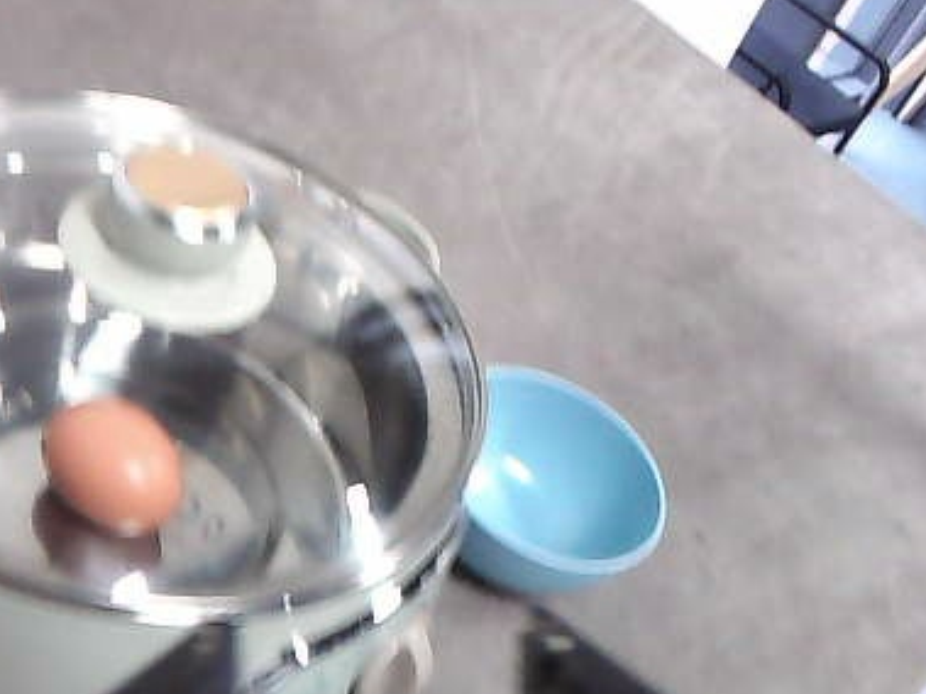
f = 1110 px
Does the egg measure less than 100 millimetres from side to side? Yes.
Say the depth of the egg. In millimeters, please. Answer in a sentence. In camera coordinates, the egg has a depth of 428 millimetres.
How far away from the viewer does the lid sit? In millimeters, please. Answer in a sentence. The distance from the camera to the lid is 442 millimetres.
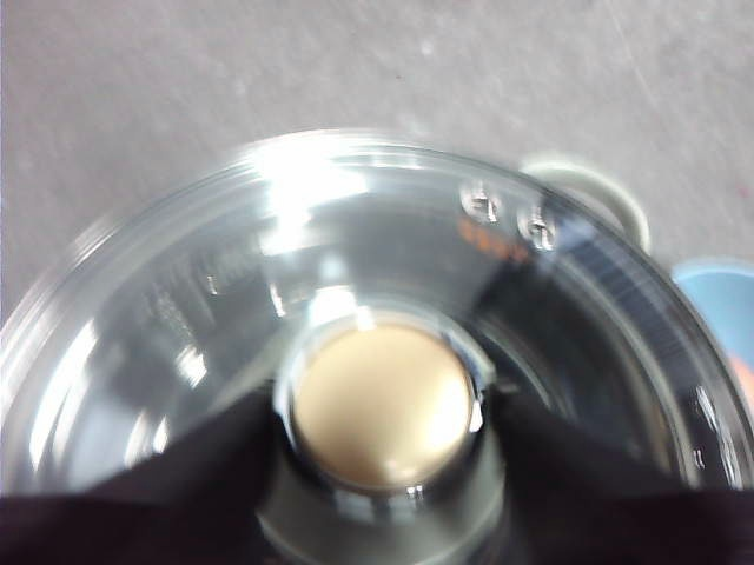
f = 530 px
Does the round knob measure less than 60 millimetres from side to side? Yes.
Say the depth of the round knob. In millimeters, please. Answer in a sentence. In camera coordinates, the round knob has a depth of 105 millimetres.
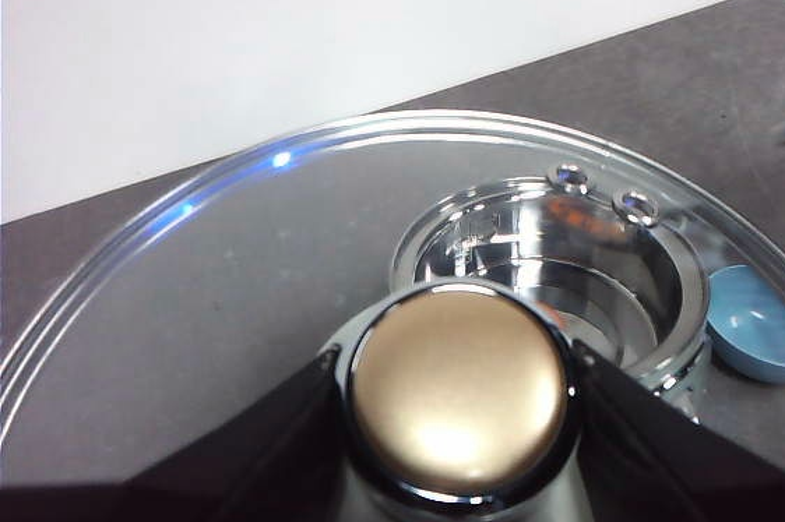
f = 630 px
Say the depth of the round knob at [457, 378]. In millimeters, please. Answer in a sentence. In camera coordinates, the round knob at [457, 378] has a depth of 105 millimetres.
